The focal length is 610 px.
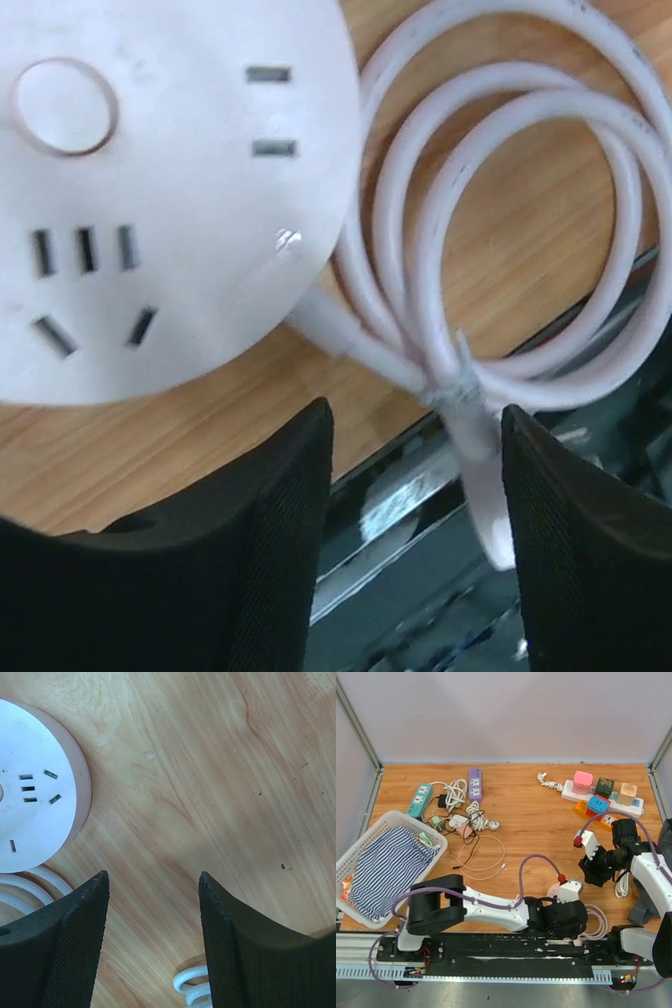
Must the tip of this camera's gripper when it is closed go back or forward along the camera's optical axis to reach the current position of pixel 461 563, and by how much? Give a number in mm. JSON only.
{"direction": "forward", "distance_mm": 35}

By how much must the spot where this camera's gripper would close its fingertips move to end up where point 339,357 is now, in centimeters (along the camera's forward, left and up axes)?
(0.9, 1.8, 1.4)

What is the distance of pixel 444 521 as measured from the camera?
0.585 ft

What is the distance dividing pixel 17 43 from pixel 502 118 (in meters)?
0.099

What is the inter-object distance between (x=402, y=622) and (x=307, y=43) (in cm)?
15.9

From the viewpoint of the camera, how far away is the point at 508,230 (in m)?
0.162

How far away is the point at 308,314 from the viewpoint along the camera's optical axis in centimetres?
13.7

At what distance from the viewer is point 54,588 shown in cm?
4.6

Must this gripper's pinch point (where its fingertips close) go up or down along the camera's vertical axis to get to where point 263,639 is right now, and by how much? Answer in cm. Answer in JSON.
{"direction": "down", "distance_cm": 2.3}

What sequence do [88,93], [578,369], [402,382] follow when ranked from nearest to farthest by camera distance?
[88,93] < [402,382] < [578,369]

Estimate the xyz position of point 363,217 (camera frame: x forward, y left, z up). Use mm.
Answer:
(150, -7, 29)

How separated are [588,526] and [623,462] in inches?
5.15

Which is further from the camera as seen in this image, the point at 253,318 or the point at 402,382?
the point at 402,382

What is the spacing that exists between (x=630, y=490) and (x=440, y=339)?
6.4 centimetres

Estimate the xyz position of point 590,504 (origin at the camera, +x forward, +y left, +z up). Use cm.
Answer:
(8.1, -3.6, -2.4)

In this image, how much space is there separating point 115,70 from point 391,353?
0.263ft

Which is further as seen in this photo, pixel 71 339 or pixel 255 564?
pixel 71 339

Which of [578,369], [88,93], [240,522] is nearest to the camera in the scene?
[240,522]

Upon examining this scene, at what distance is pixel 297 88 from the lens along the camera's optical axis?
112 mm

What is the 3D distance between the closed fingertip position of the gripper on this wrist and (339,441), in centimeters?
2.5

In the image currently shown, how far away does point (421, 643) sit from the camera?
183 millimetres

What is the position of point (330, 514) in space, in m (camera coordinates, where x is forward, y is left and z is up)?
(0.167, 0.001, -0.049)

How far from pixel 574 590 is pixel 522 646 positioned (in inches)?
5.64

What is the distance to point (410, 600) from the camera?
0.180 metres

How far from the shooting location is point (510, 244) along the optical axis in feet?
0.536

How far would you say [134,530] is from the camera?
7.5 cm
